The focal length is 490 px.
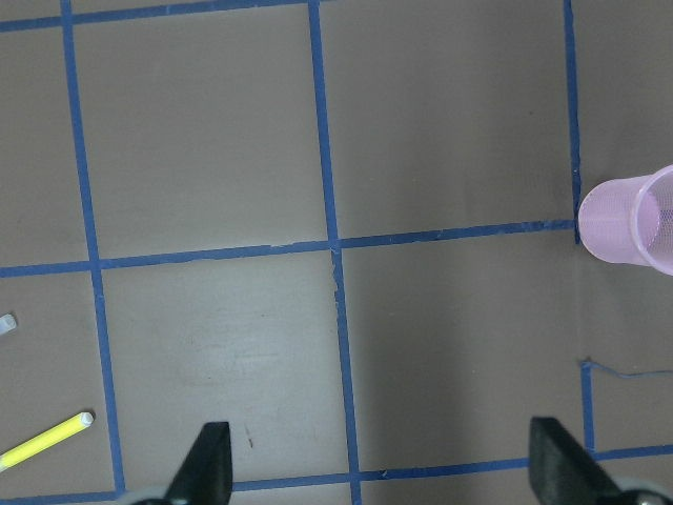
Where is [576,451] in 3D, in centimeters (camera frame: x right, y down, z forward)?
(5.7, 4.9, 12.1)

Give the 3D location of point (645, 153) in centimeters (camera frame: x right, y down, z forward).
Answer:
(28.4, -9.4, 46.3)

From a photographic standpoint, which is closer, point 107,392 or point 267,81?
point 267,81

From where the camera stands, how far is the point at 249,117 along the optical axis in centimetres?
46.5

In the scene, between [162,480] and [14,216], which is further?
[162,480]

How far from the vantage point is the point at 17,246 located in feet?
1.586

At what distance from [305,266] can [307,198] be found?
67 mm

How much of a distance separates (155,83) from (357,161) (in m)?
0.204

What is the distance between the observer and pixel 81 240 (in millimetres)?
482

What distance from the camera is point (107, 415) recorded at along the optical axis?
0.506 metres

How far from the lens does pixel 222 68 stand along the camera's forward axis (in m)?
0.459

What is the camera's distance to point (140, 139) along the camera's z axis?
0.469m

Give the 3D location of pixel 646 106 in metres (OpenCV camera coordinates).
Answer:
(0.282, -0.137, 0.457)

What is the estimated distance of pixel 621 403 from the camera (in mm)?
494

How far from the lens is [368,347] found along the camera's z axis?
495 mm

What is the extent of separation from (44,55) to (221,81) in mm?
168

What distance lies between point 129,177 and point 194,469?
416mm

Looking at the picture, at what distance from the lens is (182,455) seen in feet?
1.680

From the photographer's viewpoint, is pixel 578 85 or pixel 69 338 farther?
pixel 69 338

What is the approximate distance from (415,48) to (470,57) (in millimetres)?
51

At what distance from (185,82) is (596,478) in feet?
1.505
